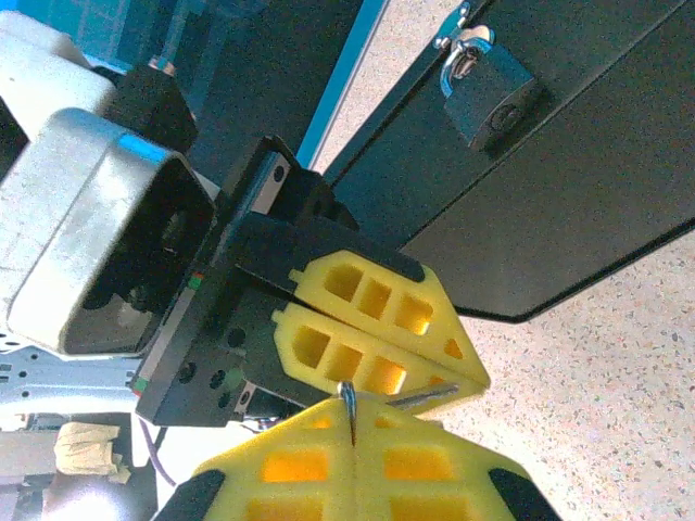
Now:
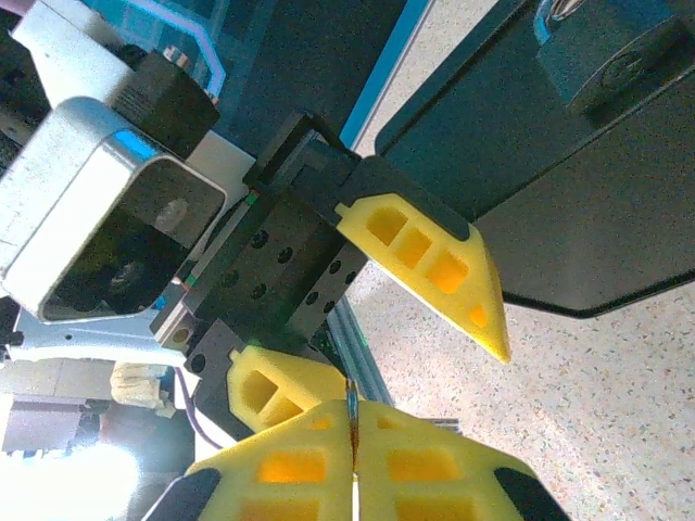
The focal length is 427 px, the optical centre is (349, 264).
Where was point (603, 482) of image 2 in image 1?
[550, 467]
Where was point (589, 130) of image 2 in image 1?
[488, 163]
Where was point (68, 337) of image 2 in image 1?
[25, 393]
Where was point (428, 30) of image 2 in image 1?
[362, 78]
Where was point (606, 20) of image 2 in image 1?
[489, 80]
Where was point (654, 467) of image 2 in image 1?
[588, 446]
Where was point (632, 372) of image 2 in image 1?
[562, 365]
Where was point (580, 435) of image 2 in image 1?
[526, 429]
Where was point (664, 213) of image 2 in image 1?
[560, 224]
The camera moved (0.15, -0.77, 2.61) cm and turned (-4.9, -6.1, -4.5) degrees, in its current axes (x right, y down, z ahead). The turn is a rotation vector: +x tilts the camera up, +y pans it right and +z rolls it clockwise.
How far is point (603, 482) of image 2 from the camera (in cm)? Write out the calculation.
Same point in image 1: (550, 467)
Lens distortion: small
Without the rotation = (550, 467) rotated by (4.9, 6.1, 4.5) degrees = (584, 451)
Parallax in y = 451 - 482 = -31 px
Pixels from centre = 451 - 264 = 187 px
Depth = (focal length · move down - pixels from centre · move ahead) / parallax = (427 · (-0.77) - 187 · 2.61) / (-31) = (-328.79 - 488.07) / (-31) = -816.86 / (-31) = 26.4 cm
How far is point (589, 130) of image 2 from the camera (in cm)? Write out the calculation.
Same point in image 1: (488, 163)
Lens distortion: small
Without the rotation = (488, 163) rotated by (4.9, 6.1, 4.5) degrees = (554, 132)
Parallax in x = 554 - 589 = -35 px
Pixels from centre = 554 - 349 = 205 px
Depth = (focal length · move right - pixels from centre · move ahead) / parallax = (427 · 0.15 - 205 · 2.61) / (-35) = (64.05 - 535.05) / (-35) = -471 / (-35) = 13.5 cm
